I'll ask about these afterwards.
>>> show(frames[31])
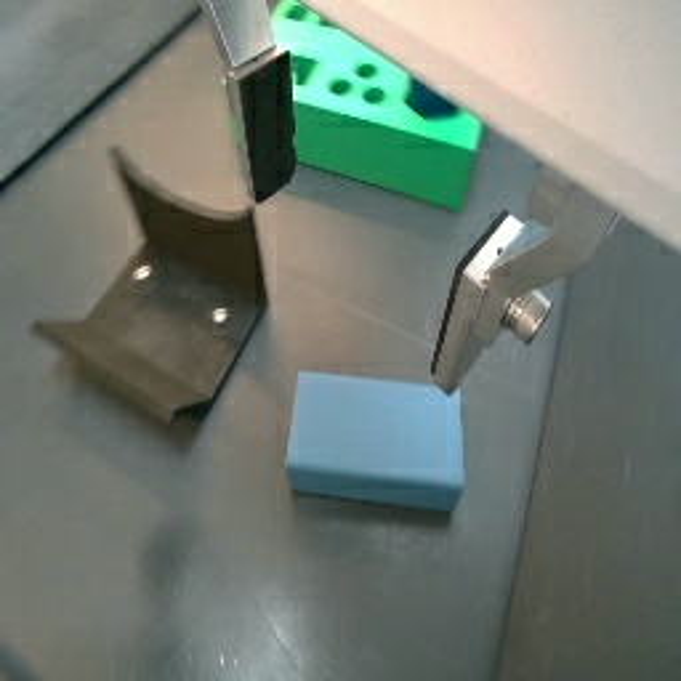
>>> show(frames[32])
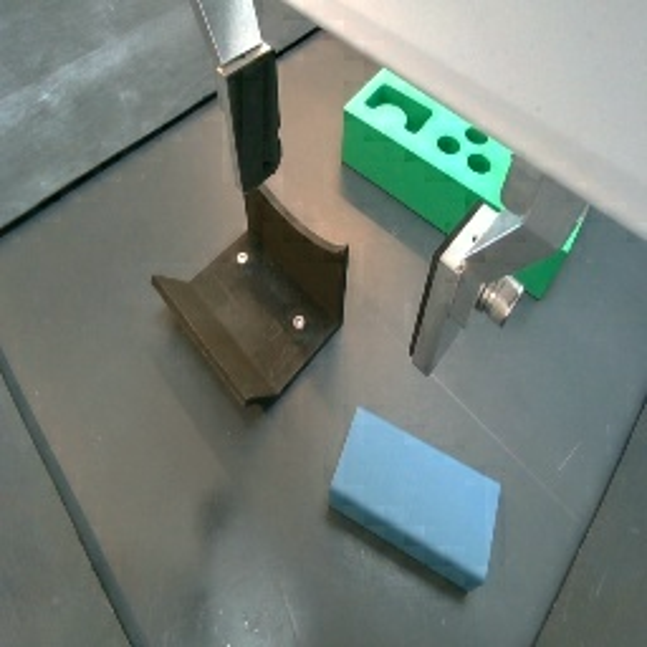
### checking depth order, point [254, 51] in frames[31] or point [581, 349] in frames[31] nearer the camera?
I'd say point [254, 51] in frames[31].

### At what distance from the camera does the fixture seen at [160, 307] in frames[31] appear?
317mm.

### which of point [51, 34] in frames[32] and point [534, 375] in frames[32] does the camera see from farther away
Point [51, 34] in frames[32], by depth.

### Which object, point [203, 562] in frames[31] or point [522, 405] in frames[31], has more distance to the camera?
Point [522, 405] in frames[31] lies farther out.

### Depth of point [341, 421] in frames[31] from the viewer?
It's 246mm away.

